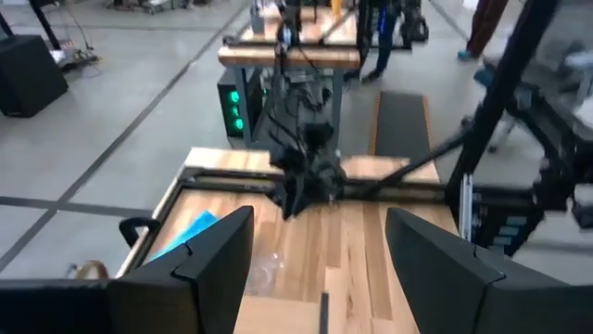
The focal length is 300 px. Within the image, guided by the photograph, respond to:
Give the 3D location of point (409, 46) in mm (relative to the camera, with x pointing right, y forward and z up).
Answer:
(578, 1560, 642)

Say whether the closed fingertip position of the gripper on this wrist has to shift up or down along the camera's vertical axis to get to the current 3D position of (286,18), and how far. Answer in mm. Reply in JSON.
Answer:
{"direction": "up", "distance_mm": 795}

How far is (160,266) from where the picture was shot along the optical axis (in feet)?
0.209

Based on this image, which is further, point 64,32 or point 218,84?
point 64,32

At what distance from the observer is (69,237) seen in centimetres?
178.5

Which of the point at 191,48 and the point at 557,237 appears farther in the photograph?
the point at 191,48

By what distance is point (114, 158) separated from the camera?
7.790 feet

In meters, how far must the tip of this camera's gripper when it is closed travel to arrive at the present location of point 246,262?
0.033

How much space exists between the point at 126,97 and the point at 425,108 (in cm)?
303.7

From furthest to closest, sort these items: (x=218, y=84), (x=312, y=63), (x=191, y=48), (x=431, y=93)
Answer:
(x=191, y=48) → (x=431, y=93) → (x=218, y=84) → (x=312, y=63)

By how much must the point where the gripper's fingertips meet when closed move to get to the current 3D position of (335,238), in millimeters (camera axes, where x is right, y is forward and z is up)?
(79, 606, -146)

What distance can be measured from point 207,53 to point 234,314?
4.461 metres

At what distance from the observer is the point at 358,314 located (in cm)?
58.3

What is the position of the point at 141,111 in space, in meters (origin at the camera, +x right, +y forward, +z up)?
(-1.543, 2.927, 0.567)

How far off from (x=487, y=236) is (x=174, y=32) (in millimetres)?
5202

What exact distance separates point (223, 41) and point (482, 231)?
1689 mm

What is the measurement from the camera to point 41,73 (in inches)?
117.21

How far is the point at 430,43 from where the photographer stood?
4.135 metres

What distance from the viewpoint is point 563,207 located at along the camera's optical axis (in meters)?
0.755

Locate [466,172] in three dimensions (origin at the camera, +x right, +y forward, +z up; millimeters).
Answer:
(402, 714, -6)

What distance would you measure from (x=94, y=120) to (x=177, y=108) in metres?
0.766

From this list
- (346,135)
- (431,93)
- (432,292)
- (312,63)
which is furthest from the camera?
(431,93)

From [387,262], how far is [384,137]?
1.910 meters

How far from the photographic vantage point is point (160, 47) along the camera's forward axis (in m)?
4.232

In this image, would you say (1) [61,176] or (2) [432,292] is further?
(1) [61,176]

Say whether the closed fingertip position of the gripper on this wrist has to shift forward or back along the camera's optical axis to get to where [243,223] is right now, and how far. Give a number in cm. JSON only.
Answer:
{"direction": "back", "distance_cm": 2.1}

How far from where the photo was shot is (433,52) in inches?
152.14
